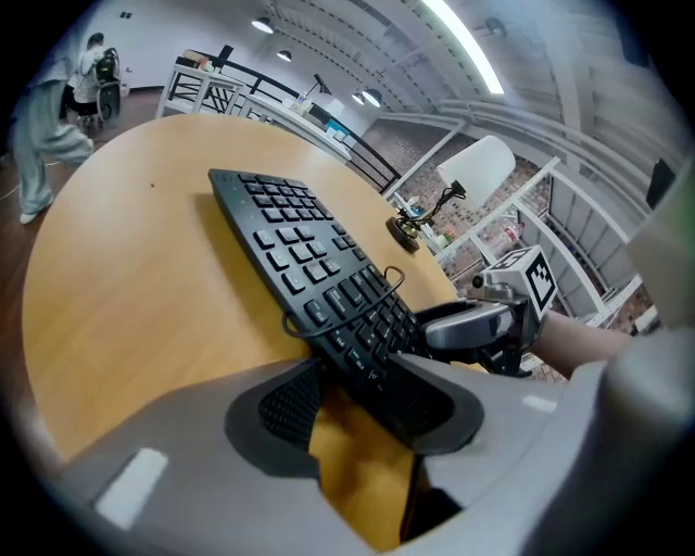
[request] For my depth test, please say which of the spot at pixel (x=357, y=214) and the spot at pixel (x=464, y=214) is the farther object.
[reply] the spot at pixel (x=464, y=214)
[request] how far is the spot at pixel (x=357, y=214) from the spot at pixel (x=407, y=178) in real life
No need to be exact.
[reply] 305cm
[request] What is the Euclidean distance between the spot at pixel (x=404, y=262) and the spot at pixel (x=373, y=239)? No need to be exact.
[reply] 10cm
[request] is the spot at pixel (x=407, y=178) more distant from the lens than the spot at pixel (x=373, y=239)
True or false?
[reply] true
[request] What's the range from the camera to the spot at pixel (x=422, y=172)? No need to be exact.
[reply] 254cm
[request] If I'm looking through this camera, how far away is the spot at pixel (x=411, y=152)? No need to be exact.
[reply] 295cm
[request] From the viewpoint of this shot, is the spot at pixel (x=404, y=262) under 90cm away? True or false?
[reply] true
